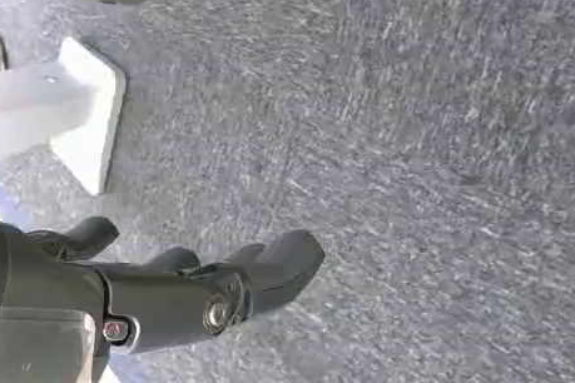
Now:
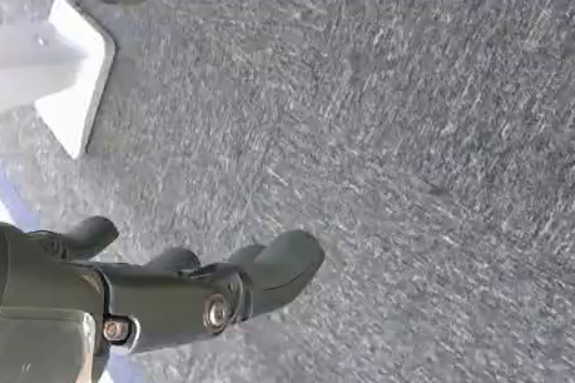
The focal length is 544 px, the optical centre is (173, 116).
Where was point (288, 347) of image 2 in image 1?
[332, 367]
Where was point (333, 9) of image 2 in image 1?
[339, 10]
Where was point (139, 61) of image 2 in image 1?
[151, 90]
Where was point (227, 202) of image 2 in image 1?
[251, 220]
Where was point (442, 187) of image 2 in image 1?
[473, 175]
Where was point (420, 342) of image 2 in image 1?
[471, 346]
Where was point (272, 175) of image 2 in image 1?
[295, 187]
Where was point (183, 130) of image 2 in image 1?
[200, 153]
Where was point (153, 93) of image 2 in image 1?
[167, 119]
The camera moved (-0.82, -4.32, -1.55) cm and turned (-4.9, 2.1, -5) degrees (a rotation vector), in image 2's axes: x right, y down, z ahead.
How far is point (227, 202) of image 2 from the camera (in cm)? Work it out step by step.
Match in image 1: (251, 220)
Lens distortion: small
Corrected for the turn = (251, 220) rotated by (4.9, -2.1, 5) degrees = (223, 178)
Shift in y = 178 - 202 = -24 px
Pixels from centre = 178 - 116 = 62 px
Depth = (focal length · move down - pixels from centre · move ahead) / shift = (544 · (-4.32) - 62 · (-1.55)) / (-24) = (-2350.08 - (-96.1)) / (-24) = -2253.98 / (-24) = 93.9 cm
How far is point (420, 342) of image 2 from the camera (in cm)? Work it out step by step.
Match in image 1: (471, 346)
Lens distortion: small
Corrected for the turn = (471, 346) rotated by (4.9, -2.1, 5) degrees = (418, 312)
Shift in y = 312 - 342 = -30 px
Pixels from centre = 312 - 116 = 196 px
Depth = (focal length · move down - pixels from centre · move ahead) / shift = (544 · (-4.32) - 196 · (-1.55)) / (-30) = (-2350.08 - (-303.8)) / (-30) = -2046.28 / (-30) = 68.2 cm
